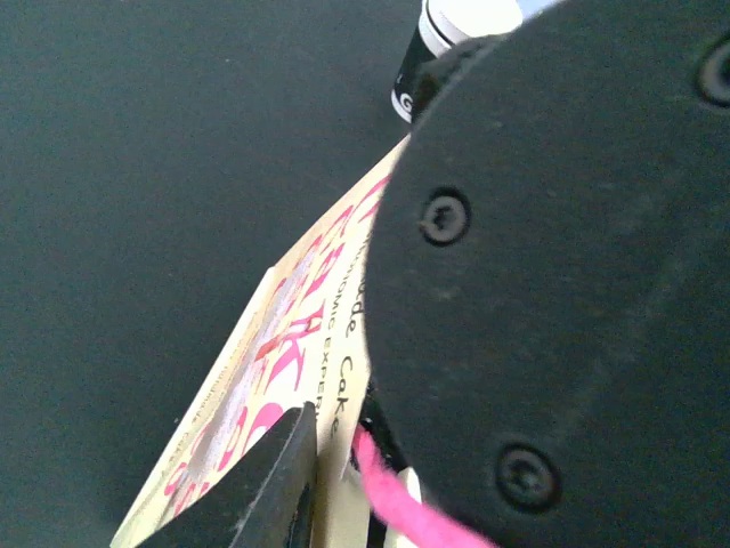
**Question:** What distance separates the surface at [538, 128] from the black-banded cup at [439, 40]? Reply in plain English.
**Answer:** 0.397m or so.

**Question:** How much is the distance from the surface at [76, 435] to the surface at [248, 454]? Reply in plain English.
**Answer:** Somewhere around 0.294m.

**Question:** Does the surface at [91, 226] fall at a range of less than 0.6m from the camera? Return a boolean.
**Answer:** true

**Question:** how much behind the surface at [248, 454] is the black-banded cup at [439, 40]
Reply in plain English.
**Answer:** by 0.317m

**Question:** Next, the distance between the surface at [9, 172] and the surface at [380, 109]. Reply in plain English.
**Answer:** About 0.333m, straight-line.

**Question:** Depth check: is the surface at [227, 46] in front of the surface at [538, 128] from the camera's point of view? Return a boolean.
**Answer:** false

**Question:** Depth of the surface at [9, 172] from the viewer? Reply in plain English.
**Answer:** Maybe 0.334m.

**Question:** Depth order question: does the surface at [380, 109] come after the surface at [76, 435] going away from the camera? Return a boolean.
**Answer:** true

